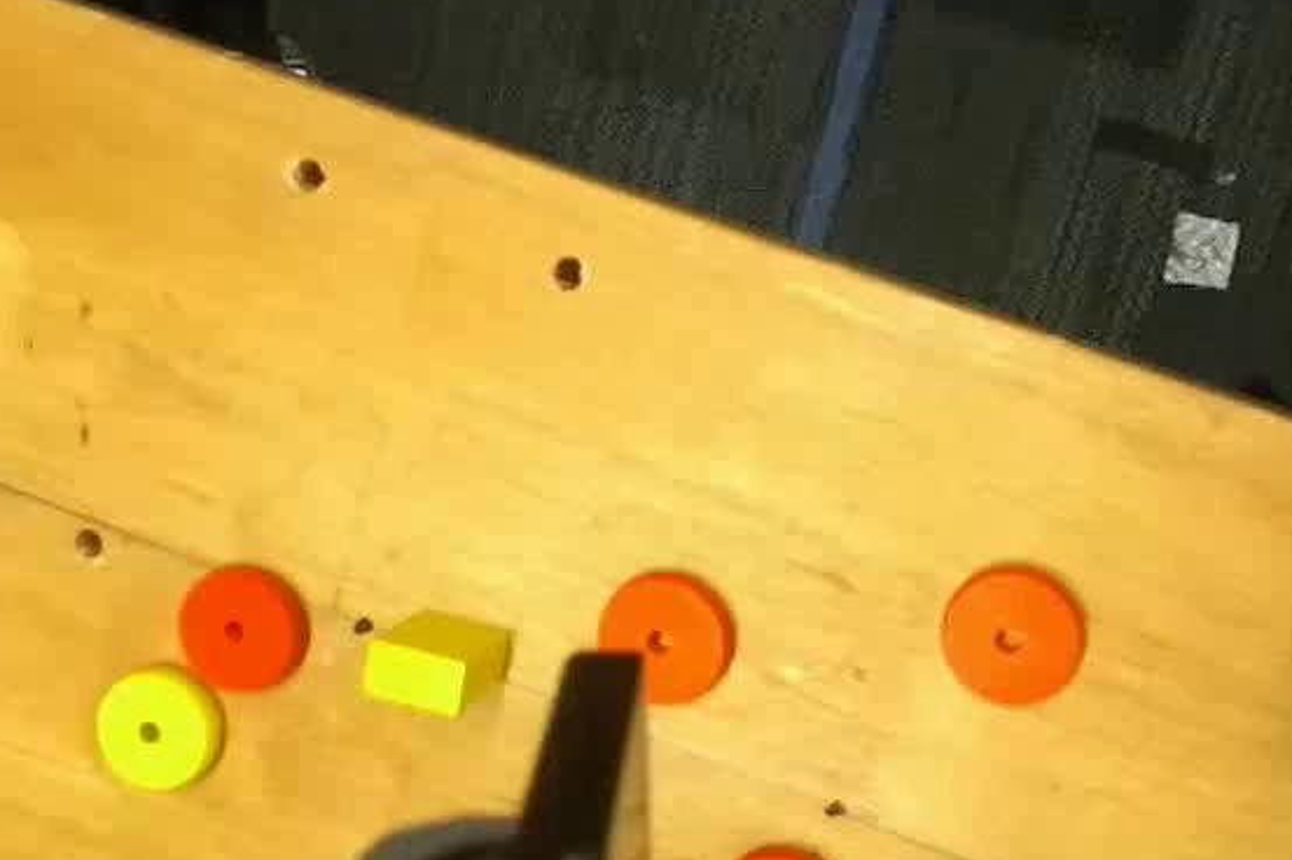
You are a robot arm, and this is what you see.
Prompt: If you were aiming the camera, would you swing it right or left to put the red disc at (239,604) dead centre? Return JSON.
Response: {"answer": "left"}

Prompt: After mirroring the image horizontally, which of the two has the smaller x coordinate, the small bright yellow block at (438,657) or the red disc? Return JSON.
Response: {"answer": "the small bright yellow block"}

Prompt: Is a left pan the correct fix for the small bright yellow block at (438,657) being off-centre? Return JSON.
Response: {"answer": "yes"}

